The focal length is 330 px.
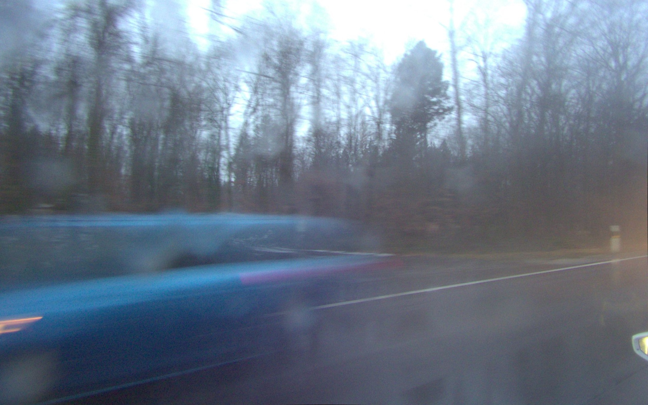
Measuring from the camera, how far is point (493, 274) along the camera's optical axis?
7.71m

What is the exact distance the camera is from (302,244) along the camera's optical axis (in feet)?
12.0

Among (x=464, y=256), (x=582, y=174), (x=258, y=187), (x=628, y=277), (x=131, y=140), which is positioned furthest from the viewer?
(x=258, y=187)

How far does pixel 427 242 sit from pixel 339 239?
38.0ft

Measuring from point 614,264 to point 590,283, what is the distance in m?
8.79

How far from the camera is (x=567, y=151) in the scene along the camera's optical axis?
73.8 ft

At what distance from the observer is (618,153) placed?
103 feet

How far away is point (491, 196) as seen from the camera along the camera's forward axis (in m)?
25.9

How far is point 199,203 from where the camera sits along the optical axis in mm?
18494

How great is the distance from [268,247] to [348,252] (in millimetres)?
863

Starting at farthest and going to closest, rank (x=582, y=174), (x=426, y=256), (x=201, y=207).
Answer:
(x=582, y=174), (x=201, y=207), (x=426, y=256)

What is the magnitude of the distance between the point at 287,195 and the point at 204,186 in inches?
288

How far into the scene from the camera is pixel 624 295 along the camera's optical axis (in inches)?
234

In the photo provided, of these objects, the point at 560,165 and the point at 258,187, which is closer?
the point at 560,165

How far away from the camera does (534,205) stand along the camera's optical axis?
2465 cm

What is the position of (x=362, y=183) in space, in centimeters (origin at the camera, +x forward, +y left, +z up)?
(3134, -344, 193)

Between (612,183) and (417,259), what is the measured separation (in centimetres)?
3797

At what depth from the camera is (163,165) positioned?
1857 centimetres

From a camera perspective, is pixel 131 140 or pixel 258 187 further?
pixel 258 187

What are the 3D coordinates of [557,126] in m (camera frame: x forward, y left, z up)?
(23.29, -16.21, 5.26)

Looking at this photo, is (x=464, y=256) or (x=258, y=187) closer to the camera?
(x=464, y=256)

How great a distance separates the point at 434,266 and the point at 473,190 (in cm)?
2622

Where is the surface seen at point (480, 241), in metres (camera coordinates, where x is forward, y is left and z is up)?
(16.77, -7.76, -1.75)
